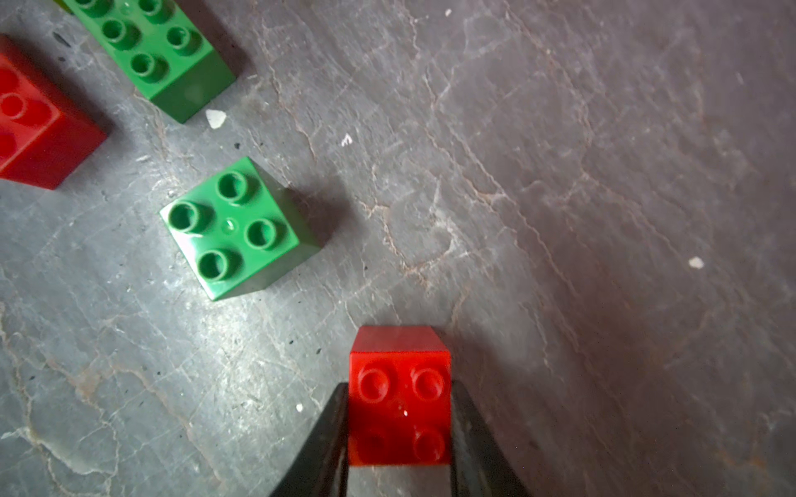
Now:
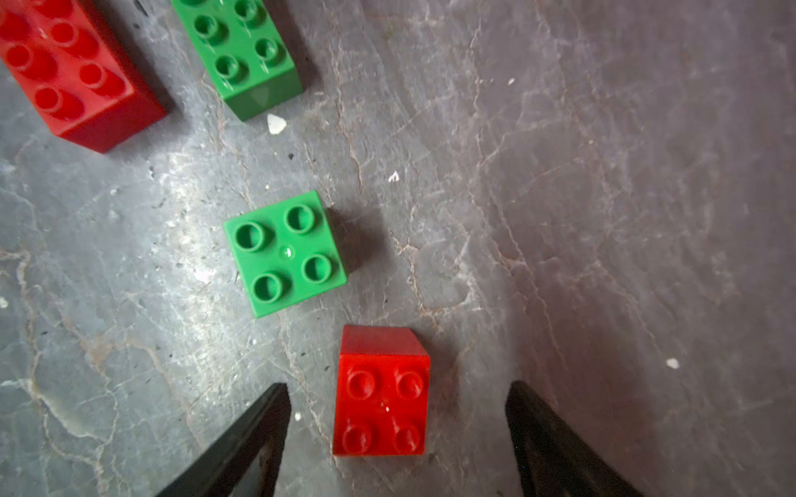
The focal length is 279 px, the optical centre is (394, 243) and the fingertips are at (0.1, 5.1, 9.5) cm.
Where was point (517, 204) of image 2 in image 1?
[483, 136]
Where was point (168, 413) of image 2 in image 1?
[168, 431]
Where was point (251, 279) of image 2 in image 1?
[195, 260]
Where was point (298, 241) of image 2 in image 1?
[239, 212]
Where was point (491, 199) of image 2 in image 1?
[454, 137]
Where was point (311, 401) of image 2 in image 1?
[310, 388]
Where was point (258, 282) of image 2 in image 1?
[202, 260]
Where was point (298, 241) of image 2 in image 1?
[238, 211]
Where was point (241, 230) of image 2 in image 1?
[175, 213]
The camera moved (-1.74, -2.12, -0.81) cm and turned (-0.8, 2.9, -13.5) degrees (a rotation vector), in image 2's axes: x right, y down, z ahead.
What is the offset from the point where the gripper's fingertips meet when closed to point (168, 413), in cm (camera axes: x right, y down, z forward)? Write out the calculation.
Match in image 1: (168, 431)
Lens distortion: small
With the camera's turn undone = (168, 431) rotated by (0.8, -2.9, 13.5) degrees = (106, 373)
Disparity in x = 106 - 168 = -62 px
Pixels from centre = 106 - 394 = -288 px
Depth = (focal length * move right - pixels from centre * move ahead) / disparity = (279 * (-1.74) - (-288) * (-0.81)) / (-62) = (-485.46 - 233.28) / (-62) = -718.74 / (-62) = 11.6 cm
Right of the camera: about -9.4 cm
Down from the camera: about 6.6 cm
From the fingertips = (right, down, depth) - fingertips = (-9.4, 6.6, 11.6) - (0.1, 5.1, 9.5) = (-9.5, 1.5, 2.1) cm
Would the fingertips close on that exact spot? no
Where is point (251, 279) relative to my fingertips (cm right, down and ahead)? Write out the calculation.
Match in image 1: (195, 260)
Lens distortion: small
With the camera's turn undone = (195, 260) rotated by (0.8, -2.9, 13.5) degrees = (175, 206)
Disparity in x = 175 - 251 = -76 px
Pixels from centre = 175 - 394 = -219 px
Depth = (focal length * move right - pixels from centre * move ahead) / disparity = (279 * (-1.74) - (-219) * (-0.81)) / (-76) = (-485.46 - 177.39) / (-76) = -662.85 / (-76) = 8.7 cm
Right of the camera = (x - centre x) * depth / focal length = (251 - 394) * 8.7 / 279 = -4.5 cm
Down from the camera = (y - centre y) * depth / focal length = (279 - 243) * 8.7 / 279 = 1.1 cm
From the fingertips = (right, down, depth) - fingertips = (-4.5, 1.1, 8.7) - (0.1, 5.1, 9.5) = (-4.6, -4.0, -0.8) cm
Would the fingertips close on that exact spot? no
